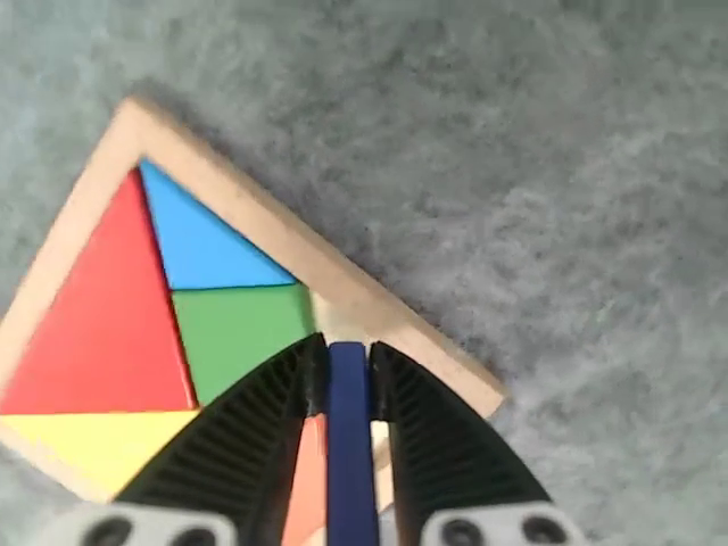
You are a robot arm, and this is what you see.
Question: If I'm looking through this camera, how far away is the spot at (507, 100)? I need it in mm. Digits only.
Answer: 120

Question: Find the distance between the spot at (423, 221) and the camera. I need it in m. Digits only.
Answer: 0.135

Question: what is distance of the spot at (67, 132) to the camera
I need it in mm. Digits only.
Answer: 145

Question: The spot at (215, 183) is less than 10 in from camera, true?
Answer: yes

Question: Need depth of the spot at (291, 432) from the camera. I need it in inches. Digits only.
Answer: 4.0

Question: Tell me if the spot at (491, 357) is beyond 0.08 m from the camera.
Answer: yes

